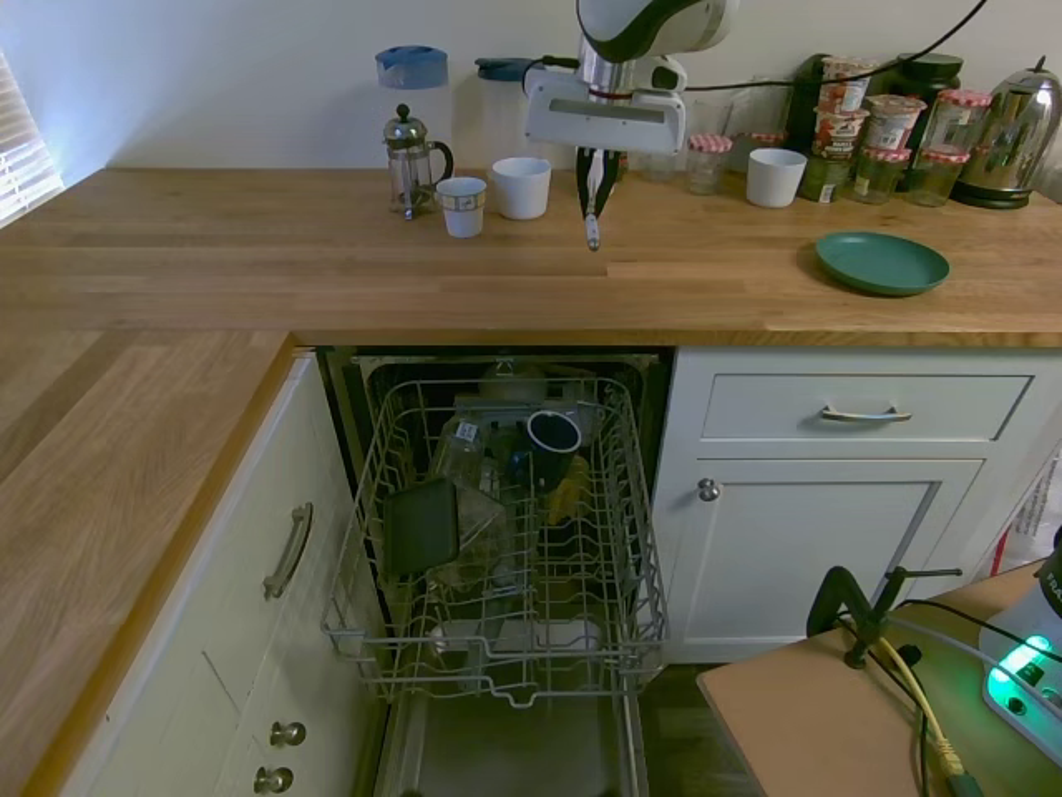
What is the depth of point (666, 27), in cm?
59.3
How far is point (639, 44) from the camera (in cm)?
59.6
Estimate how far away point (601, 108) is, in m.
0.778
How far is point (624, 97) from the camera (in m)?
0.759
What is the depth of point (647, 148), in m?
0.803
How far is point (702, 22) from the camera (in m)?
0.627
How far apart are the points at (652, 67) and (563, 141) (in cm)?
13.3
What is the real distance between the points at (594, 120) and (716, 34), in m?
0.172
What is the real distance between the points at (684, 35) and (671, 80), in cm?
11.4
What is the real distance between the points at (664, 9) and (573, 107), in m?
0.225
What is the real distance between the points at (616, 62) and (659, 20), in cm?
6.2
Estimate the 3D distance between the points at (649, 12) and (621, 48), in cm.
4.2
